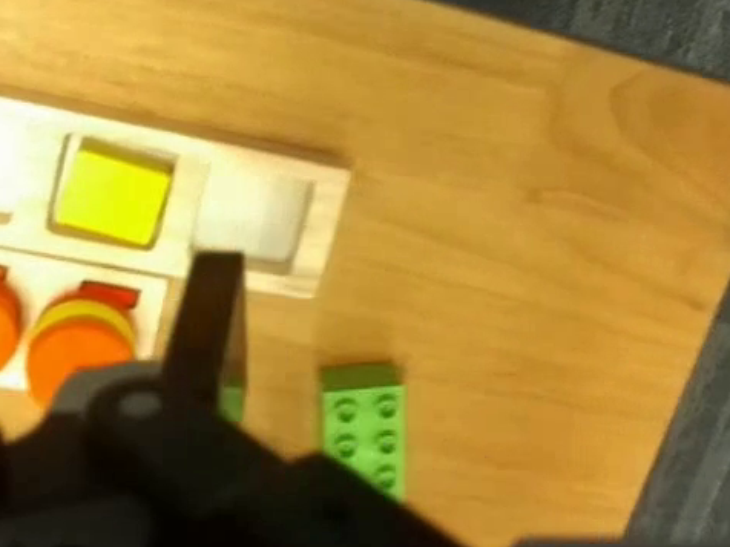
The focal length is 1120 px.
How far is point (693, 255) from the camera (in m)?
0.45
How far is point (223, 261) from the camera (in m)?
0.15
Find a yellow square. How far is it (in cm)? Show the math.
Pixel: (112, 190)
Opposite edges: (63, 180), (164, 207)
Size in the image = sqrt((164 - 63)^2 + (207 - 180)^2) = 105 px
True size: about 3.5 cm
Distance from the camera = focal length * true size / size in the image = 1120 * 3.5 / 105 = 37.3 cm
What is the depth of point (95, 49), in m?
0.38
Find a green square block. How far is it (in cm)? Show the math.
Pixel: (365, 382)
Opposite edges: (322, 434), (403, 432)
Size in the image = sqrt((403 - 322)^2 + (434 - 432)^2) = 81 px
True size: about 3.1 cm
Distance from the camera = focal length * true size / size in the image = 1120 * 3.1 / 81 = 42.9 cm
